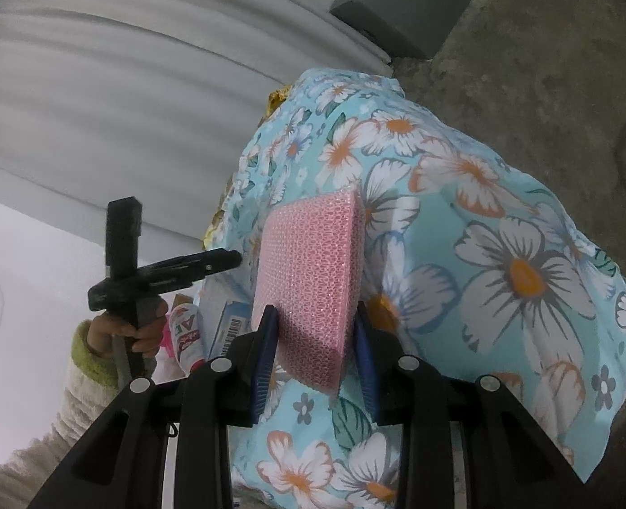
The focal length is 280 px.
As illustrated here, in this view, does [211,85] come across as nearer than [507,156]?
No

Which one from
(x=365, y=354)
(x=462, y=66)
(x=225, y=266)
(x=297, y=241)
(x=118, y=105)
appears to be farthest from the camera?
(x=118, y=105)

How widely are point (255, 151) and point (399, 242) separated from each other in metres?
0.373

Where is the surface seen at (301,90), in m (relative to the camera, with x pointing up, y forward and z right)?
(0.237, 0.353, -0.017)

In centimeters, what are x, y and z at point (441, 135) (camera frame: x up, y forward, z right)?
(7.4, 15.1, 8.2)

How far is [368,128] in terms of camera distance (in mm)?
177

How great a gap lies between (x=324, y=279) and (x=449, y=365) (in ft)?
0.184

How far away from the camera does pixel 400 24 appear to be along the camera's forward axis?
0.729 metres

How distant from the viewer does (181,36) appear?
75.2 cm

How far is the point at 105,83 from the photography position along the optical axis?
758 mm

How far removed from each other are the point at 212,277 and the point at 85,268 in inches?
51.55

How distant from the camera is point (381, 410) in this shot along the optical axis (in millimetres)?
64

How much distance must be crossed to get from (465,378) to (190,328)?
0.314m

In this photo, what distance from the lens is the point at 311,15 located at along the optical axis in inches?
31.53

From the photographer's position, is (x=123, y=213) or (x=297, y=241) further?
(x=123, y=213)

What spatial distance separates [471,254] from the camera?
9.2 centimetres

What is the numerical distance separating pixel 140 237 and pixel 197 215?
32.8cm

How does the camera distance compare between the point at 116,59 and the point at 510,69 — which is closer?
the point at 510,69

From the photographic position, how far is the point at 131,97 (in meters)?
0.847

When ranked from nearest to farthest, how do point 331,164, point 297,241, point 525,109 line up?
point 297,241, point 331,164, point 525,109

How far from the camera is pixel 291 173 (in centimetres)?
26.9

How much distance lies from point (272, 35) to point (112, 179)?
98.0 cm

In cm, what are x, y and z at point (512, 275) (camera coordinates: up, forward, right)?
(-0.8, 7.9, 7.0)
